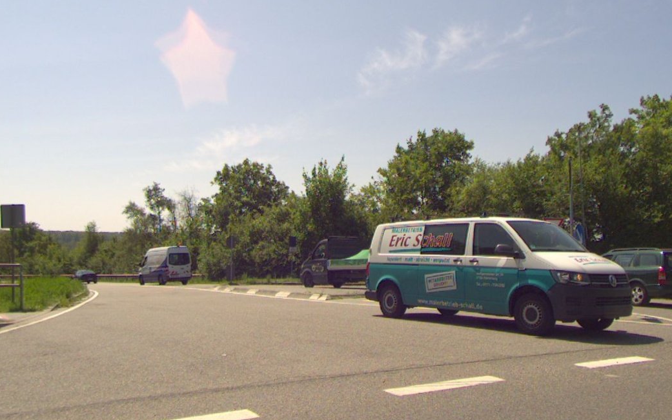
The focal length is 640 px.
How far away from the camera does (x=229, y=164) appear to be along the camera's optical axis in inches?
2247

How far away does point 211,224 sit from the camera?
171 ft

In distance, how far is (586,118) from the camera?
42665 millimetres

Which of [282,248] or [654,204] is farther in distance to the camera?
[282,248]

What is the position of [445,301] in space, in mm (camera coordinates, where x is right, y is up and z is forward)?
(1988, -1635, 11909)

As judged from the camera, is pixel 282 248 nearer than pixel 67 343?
No

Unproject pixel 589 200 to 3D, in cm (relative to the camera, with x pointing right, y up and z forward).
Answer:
(1400, 49, 3675)

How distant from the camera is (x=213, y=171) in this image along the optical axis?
55.6 metres

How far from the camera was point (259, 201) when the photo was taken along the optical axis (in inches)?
2043

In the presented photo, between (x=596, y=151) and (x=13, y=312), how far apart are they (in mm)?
32056

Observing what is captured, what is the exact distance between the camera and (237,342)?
28.3 ft

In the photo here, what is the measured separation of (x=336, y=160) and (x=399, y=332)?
32069mm

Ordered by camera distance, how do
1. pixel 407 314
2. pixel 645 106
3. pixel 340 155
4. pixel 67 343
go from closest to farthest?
1. pixel 67 343
2. pixel 407 314
3. pixel 340 155
4. pixel 645 106

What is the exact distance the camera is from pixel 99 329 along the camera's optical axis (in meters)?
9.97

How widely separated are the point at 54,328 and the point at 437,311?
7.59m

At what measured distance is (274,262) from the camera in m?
42.4

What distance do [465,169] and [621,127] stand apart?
29.6 feet

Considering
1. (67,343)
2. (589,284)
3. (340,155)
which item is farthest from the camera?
(340,155)

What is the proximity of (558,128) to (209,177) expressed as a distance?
28.5 m

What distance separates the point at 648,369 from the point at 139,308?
10275mm

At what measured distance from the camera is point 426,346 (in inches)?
340

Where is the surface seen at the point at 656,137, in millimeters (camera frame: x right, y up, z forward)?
(17856, 3833, 37539)

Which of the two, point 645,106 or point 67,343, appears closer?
point 67,343
